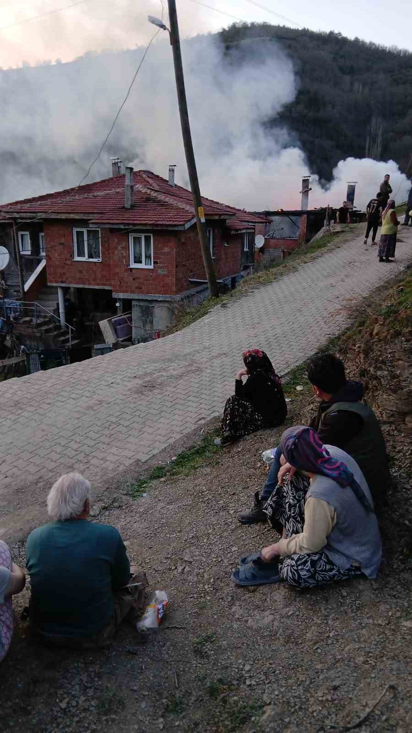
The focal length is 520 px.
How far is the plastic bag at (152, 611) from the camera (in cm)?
296.9
